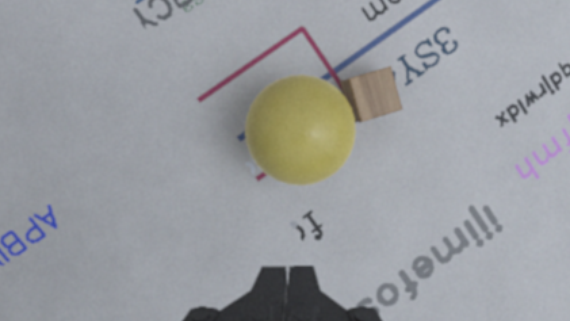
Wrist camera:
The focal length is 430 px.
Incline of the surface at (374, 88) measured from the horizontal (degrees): 0
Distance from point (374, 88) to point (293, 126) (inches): 2.7
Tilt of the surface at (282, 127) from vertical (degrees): 66
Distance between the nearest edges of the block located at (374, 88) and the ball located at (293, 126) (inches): 0.2
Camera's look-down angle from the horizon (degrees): 82
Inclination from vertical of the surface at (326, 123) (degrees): 68
